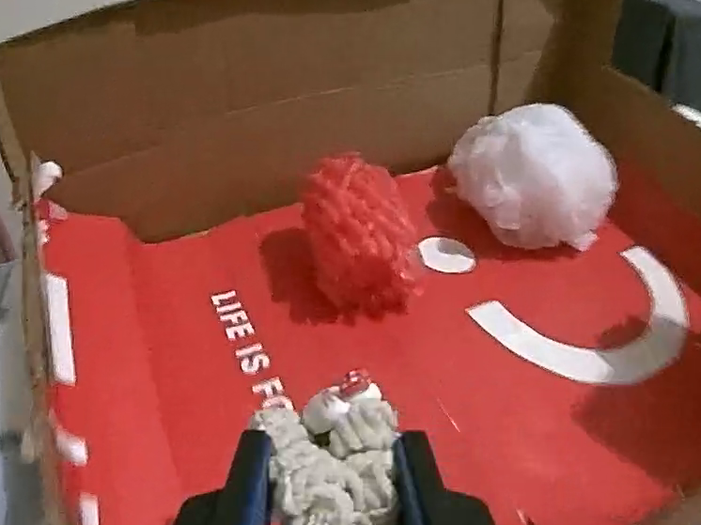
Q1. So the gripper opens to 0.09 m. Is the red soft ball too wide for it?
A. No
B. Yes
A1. A

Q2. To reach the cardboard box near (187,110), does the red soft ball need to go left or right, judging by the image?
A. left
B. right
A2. A

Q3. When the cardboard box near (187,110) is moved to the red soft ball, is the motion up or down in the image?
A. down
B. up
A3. A

